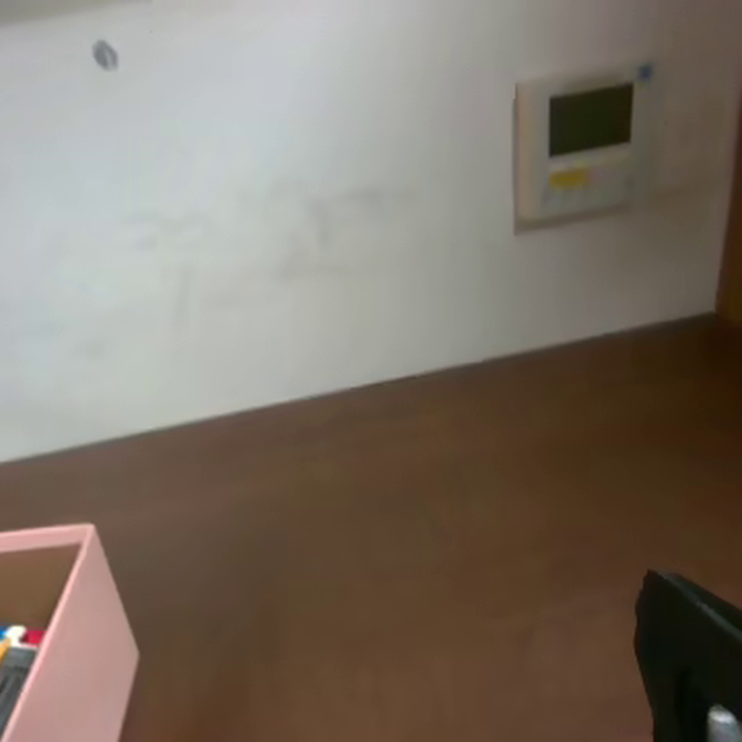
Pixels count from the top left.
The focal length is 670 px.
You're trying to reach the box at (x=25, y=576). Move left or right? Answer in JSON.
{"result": "left"}
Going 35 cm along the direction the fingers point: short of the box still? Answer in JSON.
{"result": false}
